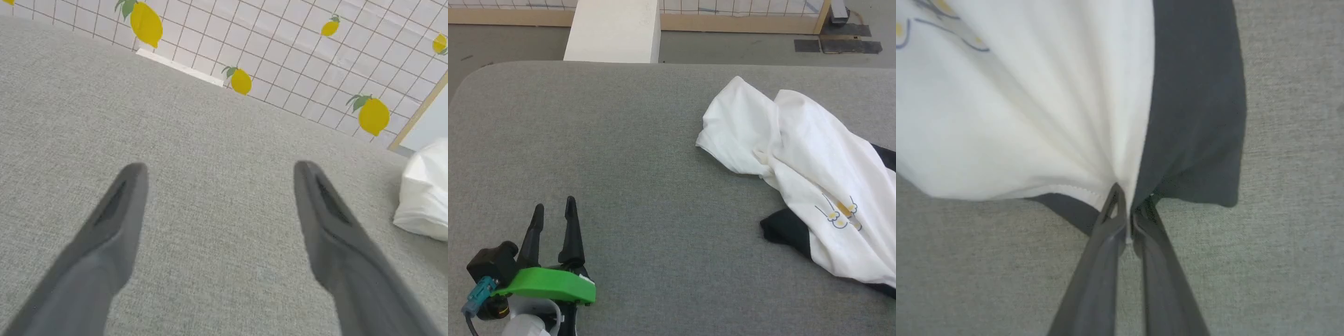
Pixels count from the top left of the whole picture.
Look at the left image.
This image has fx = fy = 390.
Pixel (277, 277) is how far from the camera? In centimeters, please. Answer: Its depth is about 23.2 cm.
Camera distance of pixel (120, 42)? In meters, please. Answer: 0.912 m or so.
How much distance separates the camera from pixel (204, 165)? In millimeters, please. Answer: 295 mm from the camera.
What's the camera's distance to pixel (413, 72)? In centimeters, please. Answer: That's 89.2 cm.
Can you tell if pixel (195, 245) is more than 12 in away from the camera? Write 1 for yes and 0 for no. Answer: 0
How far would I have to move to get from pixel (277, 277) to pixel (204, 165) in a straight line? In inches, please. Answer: About 4.0 in apart.
